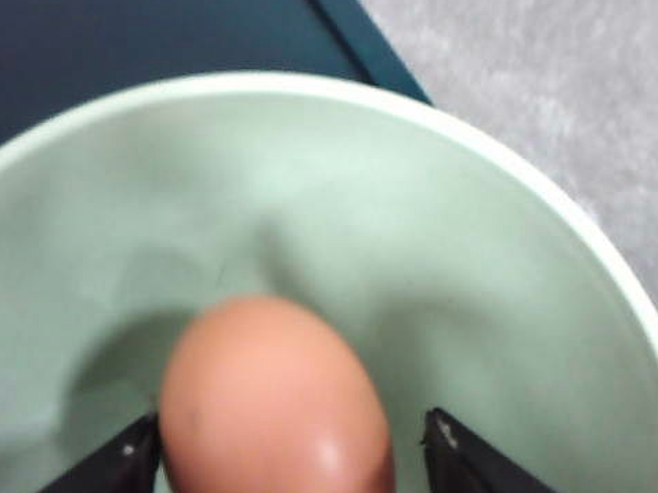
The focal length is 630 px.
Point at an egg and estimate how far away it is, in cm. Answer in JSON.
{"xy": [275, 446], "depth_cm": 10.1}
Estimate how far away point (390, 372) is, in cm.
15.1
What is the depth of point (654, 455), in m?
0.103
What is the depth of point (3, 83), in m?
0.160
